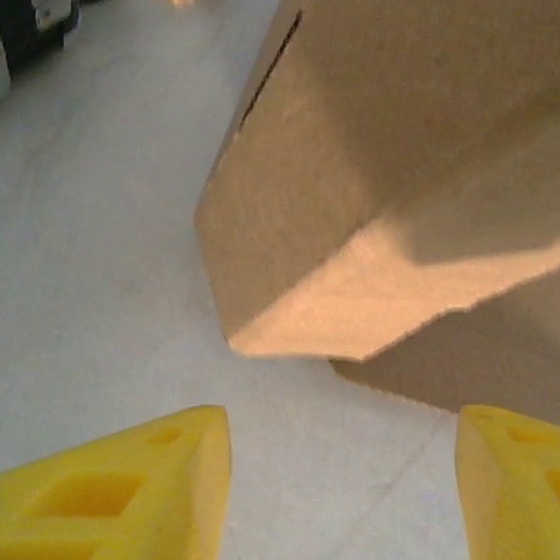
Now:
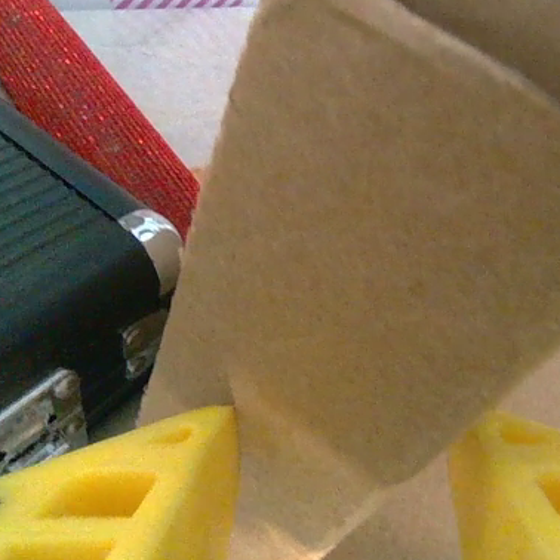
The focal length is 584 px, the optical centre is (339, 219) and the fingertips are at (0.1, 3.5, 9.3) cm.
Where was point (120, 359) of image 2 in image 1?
[30, 6]
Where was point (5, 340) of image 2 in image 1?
out of view
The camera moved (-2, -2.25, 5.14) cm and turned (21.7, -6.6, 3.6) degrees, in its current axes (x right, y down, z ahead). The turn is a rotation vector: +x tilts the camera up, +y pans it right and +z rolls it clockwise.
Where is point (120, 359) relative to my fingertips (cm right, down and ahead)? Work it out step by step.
Same point in image 1: (30, 6)
Lens distortion: small
Corrected for the turn = (30, 6) rotated by (-21.7, 6.6, -3.6) degrees = (121, 256)
Shift in y = 256 - 359 = -103 px
Pixels from centre = 256 - 219 = 37 px
Depth = (focal length · move down - pixels from centre · move ahead) / shift = (584 · (-2.25) - 37 · 5.14) / (-103) = (-1314 - 190.18) / (-103) = -1504.18 / (-103) = 14.6 cm
Right of the camera = (x - centre x) · depth / focal length = (120 - 339) · 14.6 / 584 = -5.5 cm
Down from the camera = (y - centre y) · depth / focal length = (359 - 219) · 14.6 / 584 = 3.5 cm
From the fingertips = (right, down, depth) - fingertips = (-5.5, 3.5, 14.6) - (0.1, 3.5, 9.3) = (-5.6, 0.0, 5.3) cm
Would closing now pinch that exact spot? no
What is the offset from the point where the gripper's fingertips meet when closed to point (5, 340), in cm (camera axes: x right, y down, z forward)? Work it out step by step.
Same point in image 1: out of view, so can't triangulate
Depth ≈ 11.2 cm
Right of the camera = (x - centre x) · depth / focal length = (5 - 339) · 11.2 / 584 = -6.4 cm
Down from the camera = (y - centre y) · depth / focal length = (340 - 219) · 11.2 / 584 = 2.3 cm
From the fingertips = (right, down, depth) - fingertips = (-6.4, 2.3, 11.2) - (0.1, 3.5, 9.3) = (-6.5, -1.2, 1.9) cm
Would closing now pinch that exact spot? no
